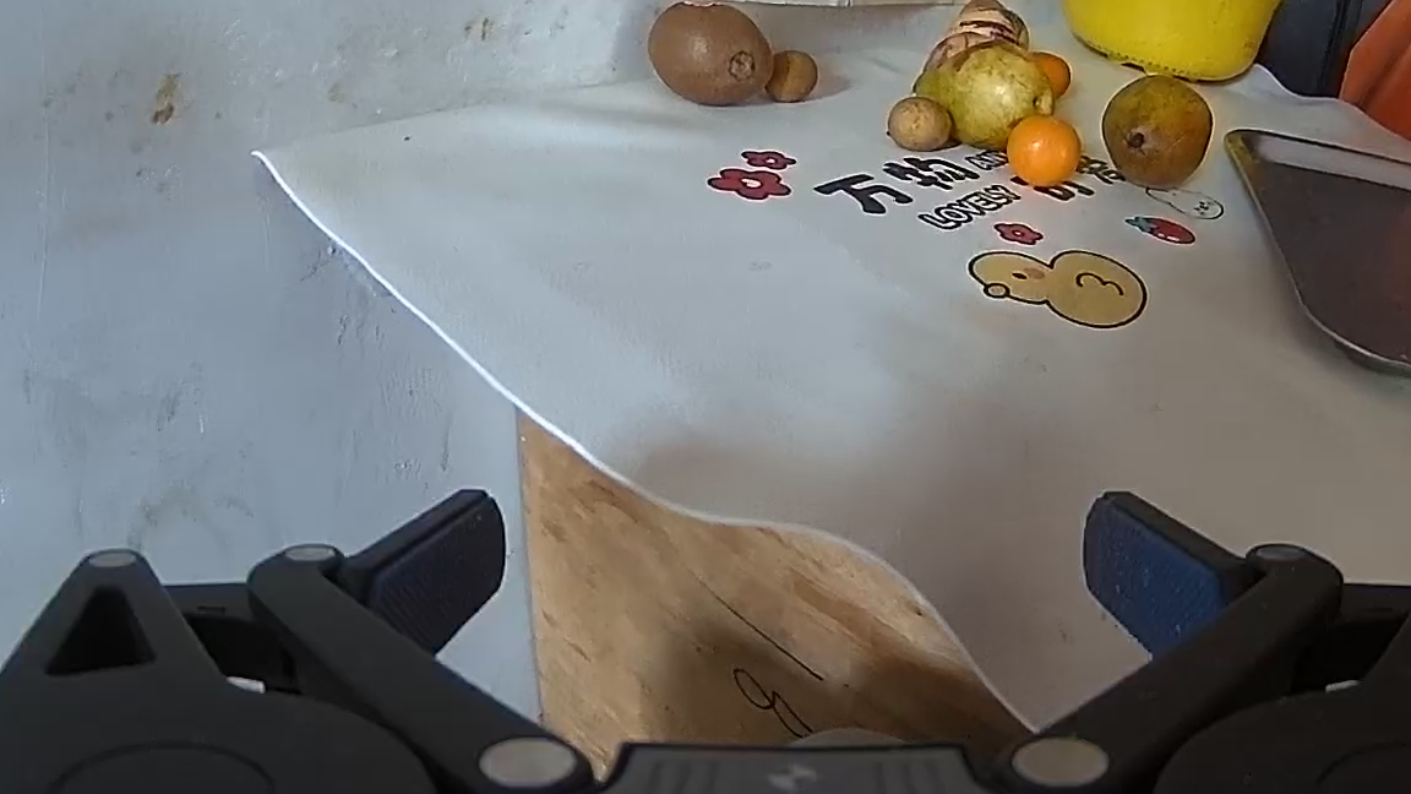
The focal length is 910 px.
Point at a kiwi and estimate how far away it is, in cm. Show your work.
Position in the image: (709, 52)
Edges: (647, 50), (773, 59)
Size in the image = √((773 - 647)² + (59 - 50)²) = 126 px
True size ≈ 6.0 cm
Distance from the camera = focal length · true size / size in the image = 910 · 6.0 / 126 = 43.3 cm
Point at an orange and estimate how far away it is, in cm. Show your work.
Position in the image: (1044, 150)
Edges: (1038, 115), (1050, 187)
Size in the image = √((1050 - 1038)² + (187 - 115)²) = 73 px
True size ≈ 3.3 cm
Distance from the camera = focal length · true size / size in the image = 910 · 3.3 / 73 = 41.1 cm
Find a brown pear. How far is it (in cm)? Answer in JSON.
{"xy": [1156, 129], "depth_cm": 38.7}
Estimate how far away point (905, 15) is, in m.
0.608
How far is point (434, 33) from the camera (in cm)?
36.8
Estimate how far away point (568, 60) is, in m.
0.429
